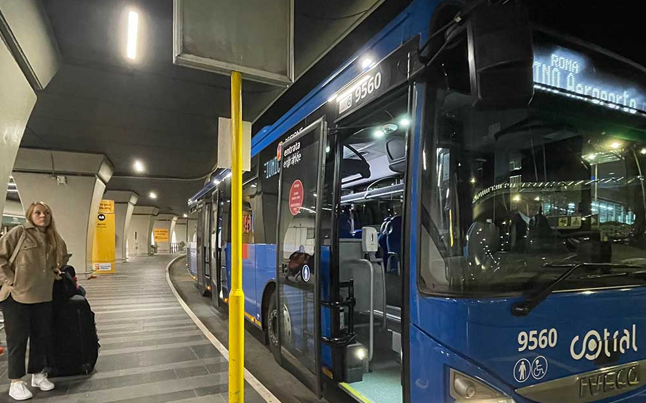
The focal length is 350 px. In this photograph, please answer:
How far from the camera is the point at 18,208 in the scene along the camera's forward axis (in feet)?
105

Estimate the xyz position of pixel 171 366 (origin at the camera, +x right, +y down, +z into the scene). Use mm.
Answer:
(-2040, 2228, 4422)

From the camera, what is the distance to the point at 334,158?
3345 millimetres

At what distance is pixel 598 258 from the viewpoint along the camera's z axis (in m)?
2.52

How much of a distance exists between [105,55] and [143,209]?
31.4 m

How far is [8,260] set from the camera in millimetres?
3267

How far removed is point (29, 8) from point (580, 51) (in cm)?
648

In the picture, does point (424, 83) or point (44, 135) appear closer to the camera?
point (424, 83)

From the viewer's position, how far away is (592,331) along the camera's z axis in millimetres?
2293

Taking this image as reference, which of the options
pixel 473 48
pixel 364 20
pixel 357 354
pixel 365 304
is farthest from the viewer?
pixel 364 20

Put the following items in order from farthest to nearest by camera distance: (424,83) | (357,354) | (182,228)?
(182,228)
(357,354)
(424,83)

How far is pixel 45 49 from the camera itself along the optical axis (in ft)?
18.9

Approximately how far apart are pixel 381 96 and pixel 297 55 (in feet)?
16.1

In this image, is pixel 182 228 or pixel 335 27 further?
pixel 182 228

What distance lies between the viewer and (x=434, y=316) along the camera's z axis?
2.10 metres

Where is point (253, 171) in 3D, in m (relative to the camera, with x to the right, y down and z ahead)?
(-1.20, -0.48, 6.01)

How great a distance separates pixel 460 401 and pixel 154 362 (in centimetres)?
417

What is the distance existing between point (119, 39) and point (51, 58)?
1229 millimetres

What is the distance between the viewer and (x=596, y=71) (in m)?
2.69

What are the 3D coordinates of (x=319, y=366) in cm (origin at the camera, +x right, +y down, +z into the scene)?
(-4, 158, 321)

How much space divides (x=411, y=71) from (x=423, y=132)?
1.51 ft

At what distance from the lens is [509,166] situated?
2.46m

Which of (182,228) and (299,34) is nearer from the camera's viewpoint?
(299,34)
